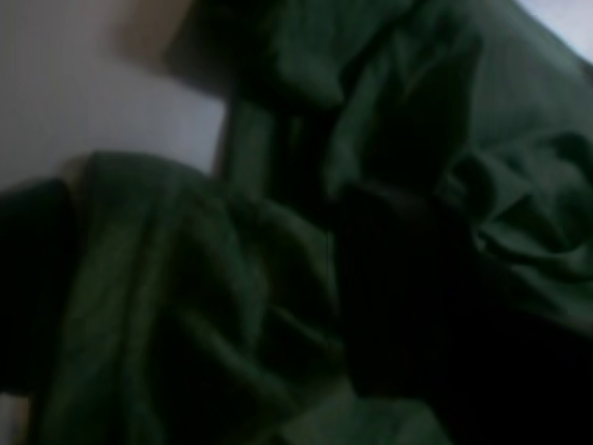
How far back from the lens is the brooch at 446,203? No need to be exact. not in the image
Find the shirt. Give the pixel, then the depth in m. 526,176, 0.28 m
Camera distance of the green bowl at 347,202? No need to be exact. not in this picture
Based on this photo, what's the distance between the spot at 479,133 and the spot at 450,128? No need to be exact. 0.05 m
